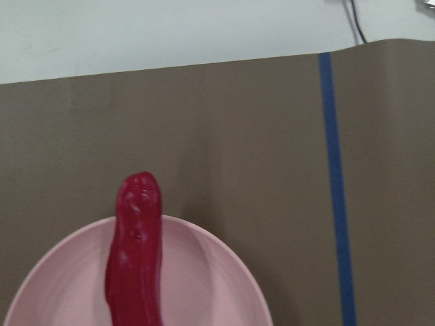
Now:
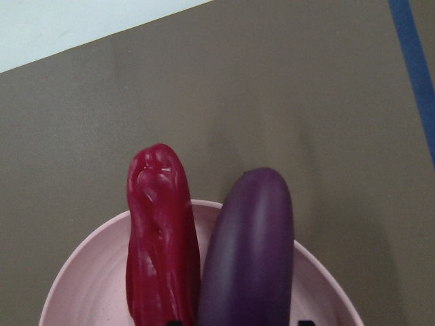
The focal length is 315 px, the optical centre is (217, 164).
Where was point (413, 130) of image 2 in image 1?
[369, 188]
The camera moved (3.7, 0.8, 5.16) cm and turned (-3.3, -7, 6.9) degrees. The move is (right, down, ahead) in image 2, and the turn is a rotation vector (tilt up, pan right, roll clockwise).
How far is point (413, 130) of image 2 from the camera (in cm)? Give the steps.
Match in image 1: (369, 188)
Lens distortion: small
With the camera's turn undone = (369, 188) rotated by (3.3, 7, -6.9) degrees = (420, 149)
Parallax in y = 149 - 130 = 19 px
Pixels from centre = 149 - 164 = -15 px
Depth = (focal length * move down - pixels from centre * move ahead) / parallax = (315 * 0.8 - (-15) * 5.16) / 19 = (252 - (-77.4)) / 19 = 329.4 / 19 = 17.3 cm
